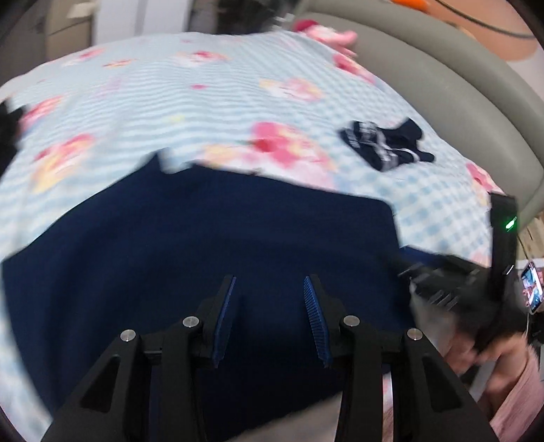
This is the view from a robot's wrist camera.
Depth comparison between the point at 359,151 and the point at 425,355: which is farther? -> the point at 359,151
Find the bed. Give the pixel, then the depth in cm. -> 141,96, 31.6 cm
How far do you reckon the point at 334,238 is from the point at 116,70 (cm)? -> 73.1 cm
